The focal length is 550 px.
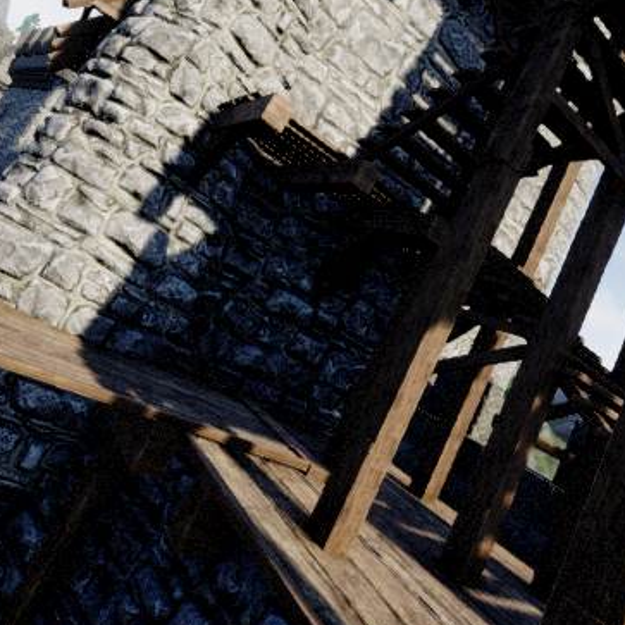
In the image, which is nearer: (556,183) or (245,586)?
(245,586)

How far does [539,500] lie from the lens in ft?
25.1

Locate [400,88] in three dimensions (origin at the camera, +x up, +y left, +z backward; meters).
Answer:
(4.04, -1.59, -9.33)

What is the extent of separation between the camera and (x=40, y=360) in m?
5.38

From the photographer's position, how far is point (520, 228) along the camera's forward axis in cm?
1135

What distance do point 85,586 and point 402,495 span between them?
12.5ft

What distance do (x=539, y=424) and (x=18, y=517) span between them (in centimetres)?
594

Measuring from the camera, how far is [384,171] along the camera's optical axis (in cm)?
955

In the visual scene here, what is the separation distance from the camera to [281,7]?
7.91 meters

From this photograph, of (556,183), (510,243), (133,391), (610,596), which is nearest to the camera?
(610,596)

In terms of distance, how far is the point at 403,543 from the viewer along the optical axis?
5.63 m

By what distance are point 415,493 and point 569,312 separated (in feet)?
13.0

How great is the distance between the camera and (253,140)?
8122 mm

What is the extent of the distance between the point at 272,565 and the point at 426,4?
9.32 m

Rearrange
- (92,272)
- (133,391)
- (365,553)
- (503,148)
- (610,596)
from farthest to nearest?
1. (92,272)
2. (133,391)
3. (365,553)
4. (503,148)
5. (610,596)

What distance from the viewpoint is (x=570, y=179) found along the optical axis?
8.20 meters

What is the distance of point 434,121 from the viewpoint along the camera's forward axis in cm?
600

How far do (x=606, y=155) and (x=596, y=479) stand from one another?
3827 millimetres

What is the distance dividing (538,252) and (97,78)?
6762 mm

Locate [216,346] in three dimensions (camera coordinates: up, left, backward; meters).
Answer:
(-0.44, 1.36, -8.47)

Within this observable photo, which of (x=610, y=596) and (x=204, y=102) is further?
(x=204, y=102)

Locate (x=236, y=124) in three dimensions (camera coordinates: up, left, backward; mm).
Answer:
(2278, 888, -6494)

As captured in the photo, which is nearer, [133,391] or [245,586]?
[245,586]
